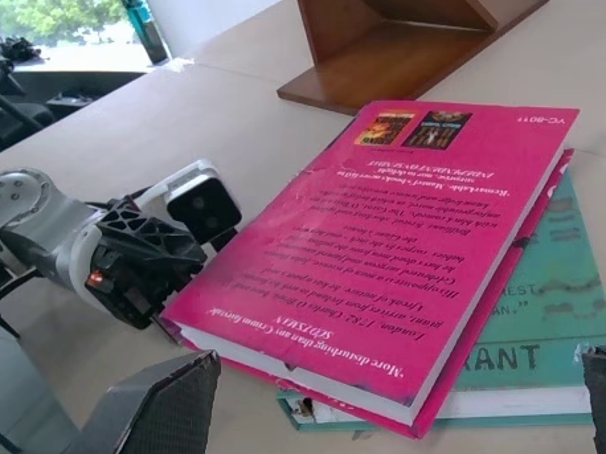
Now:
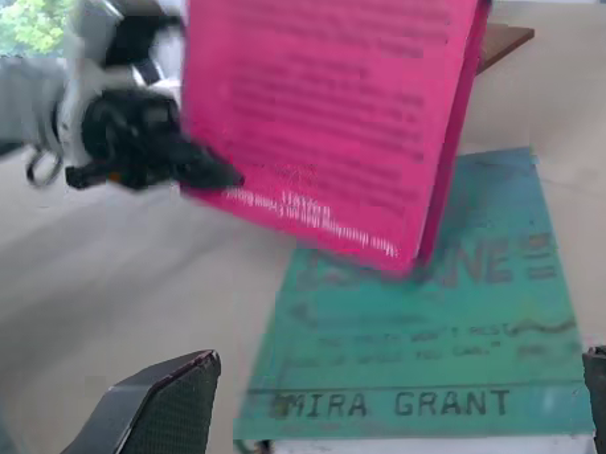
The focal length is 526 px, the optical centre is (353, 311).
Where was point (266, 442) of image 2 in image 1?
[308, 401]
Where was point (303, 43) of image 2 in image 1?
moved
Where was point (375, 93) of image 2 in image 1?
moved
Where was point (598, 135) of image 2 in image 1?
out of view
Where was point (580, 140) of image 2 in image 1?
[599, 105]
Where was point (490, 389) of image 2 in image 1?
[520, 345]
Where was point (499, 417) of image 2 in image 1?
[530, 370]
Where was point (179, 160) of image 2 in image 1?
moved
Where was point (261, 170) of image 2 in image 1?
moved
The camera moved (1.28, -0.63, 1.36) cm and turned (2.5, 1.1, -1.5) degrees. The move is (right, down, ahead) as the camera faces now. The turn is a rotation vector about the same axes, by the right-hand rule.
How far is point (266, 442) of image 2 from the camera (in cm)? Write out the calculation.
In image 1: (308, 401)
Lens distortion: small
With the camera's turn undone = (308, 401) rotated by (-2.5, -1.1, 1.5) degrees = (295, 424)
Parallax in x = 295 - 266 = 29 px
Pixels from centre = 295 - 353 = -58 px
Depth = (focal length * move right - pixels from centre * move ahead) / parallax = (526 * 1.28 - (-58) * 1.36) / 29 = (673.28 - (-78.88)) / 29 = 752.16 / 29 = 25.9 cm
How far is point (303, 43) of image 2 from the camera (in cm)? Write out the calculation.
In image 1: it moved, so can't triangulate
Depth ~ 29.7 cm
